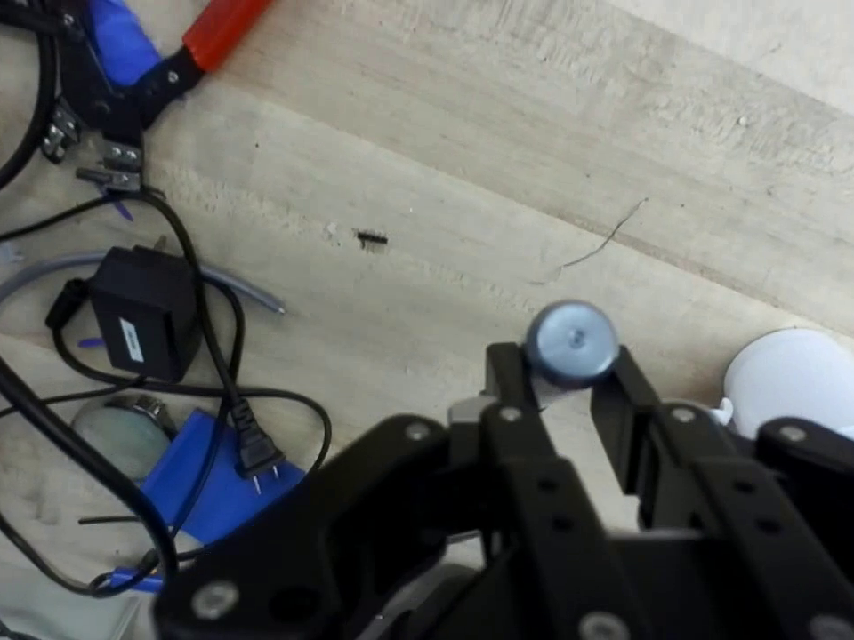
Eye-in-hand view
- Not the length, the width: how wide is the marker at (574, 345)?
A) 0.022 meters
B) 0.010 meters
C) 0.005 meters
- A
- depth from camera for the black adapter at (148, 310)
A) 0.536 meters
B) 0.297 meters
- B
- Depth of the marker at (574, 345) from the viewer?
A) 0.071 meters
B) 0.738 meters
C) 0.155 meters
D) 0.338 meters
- C
